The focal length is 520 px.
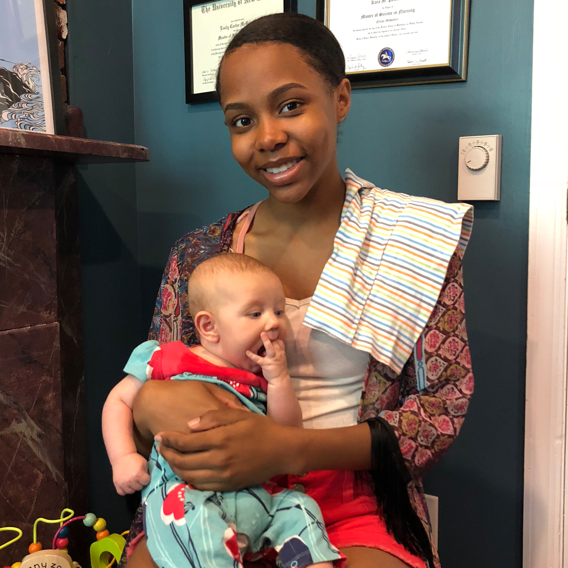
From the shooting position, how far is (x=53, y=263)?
4.66ft

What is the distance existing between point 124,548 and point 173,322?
487 mm

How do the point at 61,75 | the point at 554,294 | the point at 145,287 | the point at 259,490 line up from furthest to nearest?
the point at 145,287, the point at 61,75, the point at 554,294, the point at 259,490

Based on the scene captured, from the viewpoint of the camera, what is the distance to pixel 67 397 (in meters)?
1.54

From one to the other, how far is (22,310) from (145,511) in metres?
0.72

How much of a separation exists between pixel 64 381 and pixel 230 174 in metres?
0.82

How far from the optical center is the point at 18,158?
1.31m

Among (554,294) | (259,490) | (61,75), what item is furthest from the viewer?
(61,75)

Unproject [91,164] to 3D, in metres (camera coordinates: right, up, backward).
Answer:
(-0.62, 0.38, -1.67)

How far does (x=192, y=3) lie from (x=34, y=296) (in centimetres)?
105

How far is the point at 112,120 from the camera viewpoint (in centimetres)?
178

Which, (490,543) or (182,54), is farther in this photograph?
(182,54)

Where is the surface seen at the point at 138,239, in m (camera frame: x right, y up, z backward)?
(-0.53, 0.16, -1.92)

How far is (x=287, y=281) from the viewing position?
1.15m

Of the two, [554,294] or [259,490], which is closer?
[259,490]

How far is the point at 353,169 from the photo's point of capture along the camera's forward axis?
1505mm

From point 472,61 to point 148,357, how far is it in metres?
1.05

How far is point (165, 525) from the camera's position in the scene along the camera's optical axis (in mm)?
811

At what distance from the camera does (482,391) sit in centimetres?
137

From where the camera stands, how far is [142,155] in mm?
1453

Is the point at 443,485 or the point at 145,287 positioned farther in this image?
the point at 145,287

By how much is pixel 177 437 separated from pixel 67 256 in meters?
0.89

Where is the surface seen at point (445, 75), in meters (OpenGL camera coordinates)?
(0.41, 0.53, -1.32)
